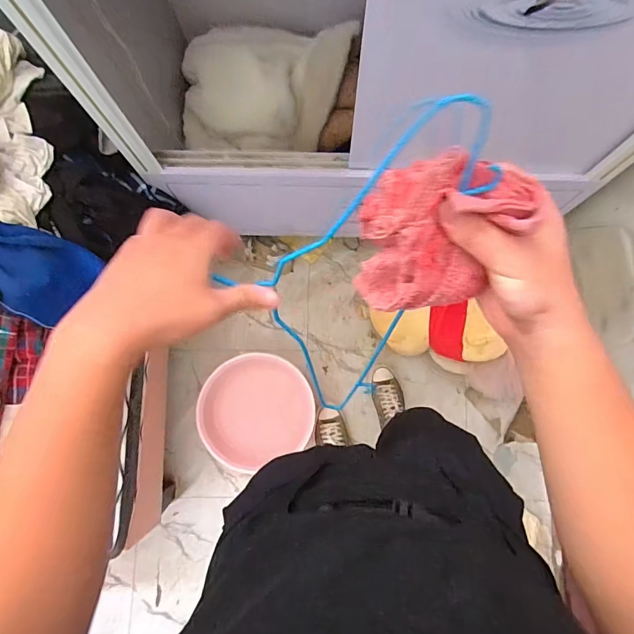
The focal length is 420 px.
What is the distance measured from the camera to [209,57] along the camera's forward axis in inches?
42.00

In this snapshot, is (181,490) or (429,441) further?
(181,490)

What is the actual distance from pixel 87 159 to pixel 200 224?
738 millimetres

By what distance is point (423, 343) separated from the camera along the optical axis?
1.278m

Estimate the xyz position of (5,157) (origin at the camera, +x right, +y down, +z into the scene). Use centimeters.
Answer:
(-62.3, -31.9, 83.1)

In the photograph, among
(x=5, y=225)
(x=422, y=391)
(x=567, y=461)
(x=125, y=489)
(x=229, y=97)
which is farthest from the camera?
(x=422, y=391)

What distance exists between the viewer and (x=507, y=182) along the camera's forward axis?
0.960 ft

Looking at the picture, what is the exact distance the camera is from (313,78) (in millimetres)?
1093

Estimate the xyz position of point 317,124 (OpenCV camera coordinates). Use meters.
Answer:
(0.001, -0.534, 1.151)

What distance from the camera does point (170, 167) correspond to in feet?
3.356

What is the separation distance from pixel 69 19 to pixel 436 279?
0.706 metres

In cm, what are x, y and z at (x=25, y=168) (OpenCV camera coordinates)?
(-58.7, -29.9, 83.7)

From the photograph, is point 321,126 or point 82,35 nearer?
point 82,35

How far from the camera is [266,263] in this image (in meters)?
1.442

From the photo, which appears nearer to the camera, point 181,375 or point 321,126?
point 321,126

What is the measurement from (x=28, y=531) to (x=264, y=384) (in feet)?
3.437

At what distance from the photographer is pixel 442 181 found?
0.921 ft

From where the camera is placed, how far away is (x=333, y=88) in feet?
3.580

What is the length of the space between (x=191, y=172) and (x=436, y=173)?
920mm

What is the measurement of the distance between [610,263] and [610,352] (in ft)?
0.729

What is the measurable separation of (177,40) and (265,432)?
1.193 m

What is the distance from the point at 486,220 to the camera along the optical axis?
0.948 ft

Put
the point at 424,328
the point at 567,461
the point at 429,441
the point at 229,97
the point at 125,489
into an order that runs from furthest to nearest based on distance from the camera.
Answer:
the point at 424,328, the point at 229,97, the point at 125,489, the point at 429,441, the point at 567,461
